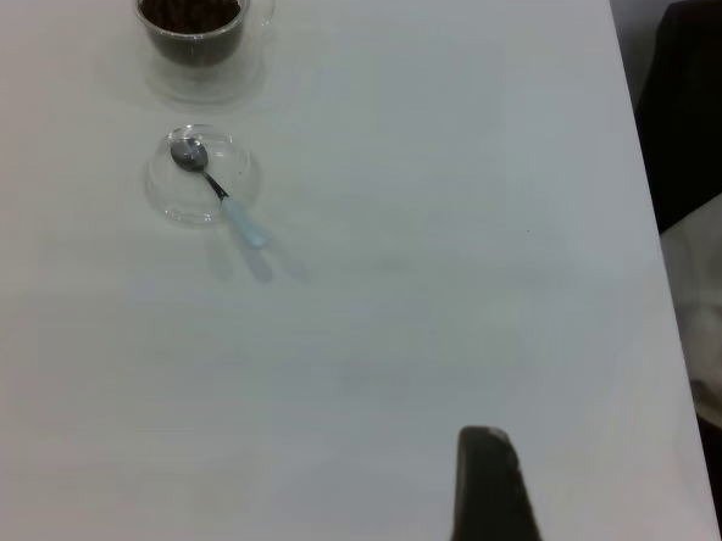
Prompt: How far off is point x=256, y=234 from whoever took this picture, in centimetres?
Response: 54.9 cm

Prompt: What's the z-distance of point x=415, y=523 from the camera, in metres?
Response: 0.452 m

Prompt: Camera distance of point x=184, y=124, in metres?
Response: 0.603 m

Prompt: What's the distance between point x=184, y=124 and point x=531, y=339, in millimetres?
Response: 321 mm

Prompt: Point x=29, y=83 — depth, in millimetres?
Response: 616 mm

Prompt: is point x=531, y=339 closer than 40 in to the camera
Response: yep

